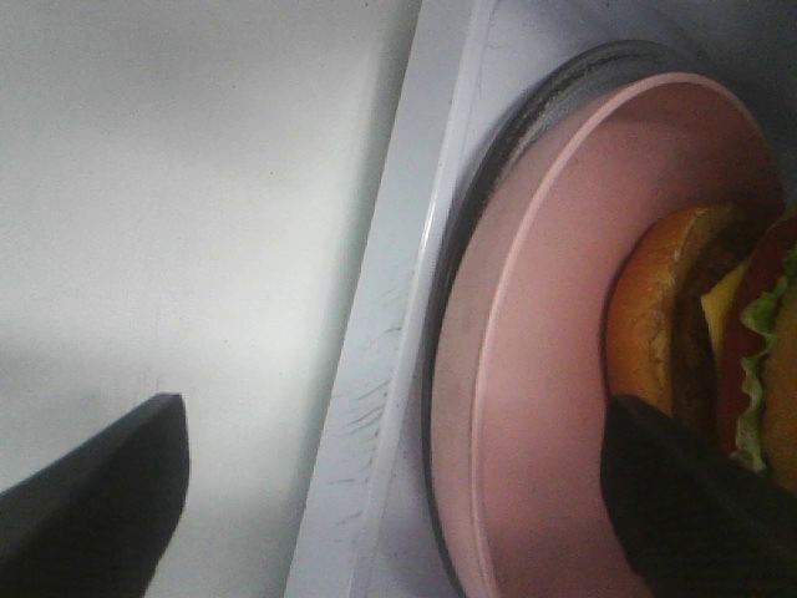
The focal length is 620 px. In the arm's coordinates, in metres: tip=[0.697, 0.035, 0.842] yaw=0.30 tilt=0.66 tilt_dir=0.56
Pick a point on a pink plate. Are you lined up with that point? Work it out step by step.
Pink plate: at (547, 373)
Where the gripper would land if lowered straight down: (211, 324)
Gap right in the picture ≈ 0.101 m
Gap up in the picture ≈ -0.023 m
Picture right, in the arm's axes = (cos(yaw), sin(yaw)) = (cos(0.30), sin(0.30)) = (0.955, 0.296)
Picture up, in the arm's axes = (-sin(yaw), cos(yaw)) = (-0.296, 0.955)
Move = gap right · picture right + gap up · picture up = 0.101 · (0.955, 0.296) + (-0.023) · (-0.296, 0.955) = (0.103, 0.008) m
Goal = tip + move = (0.697, 0.035) + (0.103, 0.008) = (0.800, 0.043) m
Distance to move = √(0.103² + 0.008²) = 0.103 m
Lined up (within 0.02 m)? 0.103 ≥ 0.02, so no
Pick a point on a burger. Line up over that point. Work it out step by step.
Burger: at (722, 335)
Where the gripper would land if lowered straight down: (211, 324)
Gap right in the picture ≈ 0.124 m
Gap up in the picture ≈ -0.002 m
Picture right, in the arm's axes = (cos(yaw), sin(yaw)) = (cos(0.30), sin(0.30)) = (0.955, 0.296)
Picture up, in the arm's axes = (-sin(yaw), cos(yaw)) = (-0.296, 0.955)
Move = gap right · picture right + gap up · picture up = 0.124 · (0.955, 0.296) + (-0.002) · (-0.296, 0.955) = (0.119, 0.035) m
Goal = tip + move = (0.697, 0.035) + (0.119, 0.035) = (0.816, 0.070) m
Distance to move = √(0.119² + 0.035²) = 0.124 m
Lined up already (within 0.02 m)? 0.124 ≥ 0.02, so no
